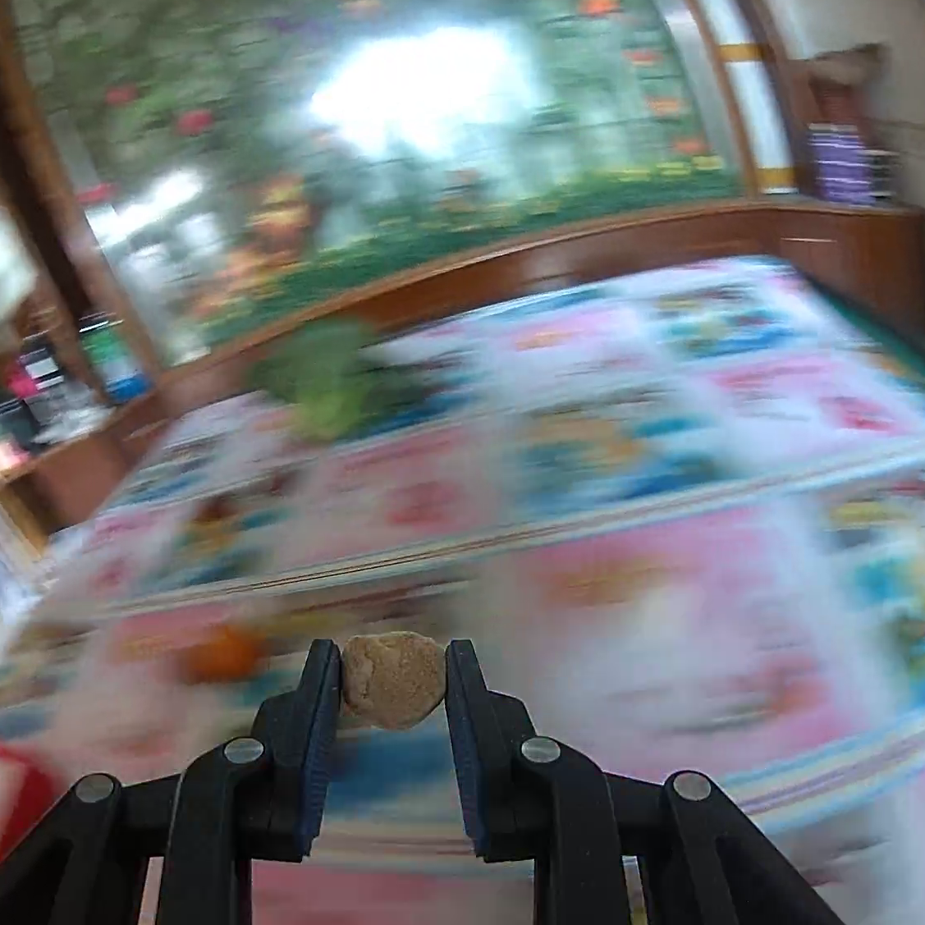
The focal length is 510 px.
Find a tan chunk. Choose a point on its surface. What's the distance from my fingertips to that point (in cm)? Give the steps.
Where the fingertips would meet: at (396, 662), depth ≈ 12.9 cm
Tan chunk: at (395, 677), depth ≈ 11.2 cm
Forward = object depth - fingertip depth = 11.2 - 12.9 = -1.7 cm
Right of the fingertips ≈ 0.0 cm
Down from the fingertips ≈ -0.1 cm
Total distance = sqrt(forward^2 + right^2 + down^2) = sqrt((-1.7)^2 + 0.0^2 + (-0.1)^2) = 1.7 cm
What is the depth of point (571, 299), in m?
0.453
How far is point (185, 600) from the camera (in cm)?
32.2
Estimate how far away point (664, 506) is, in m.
0.224
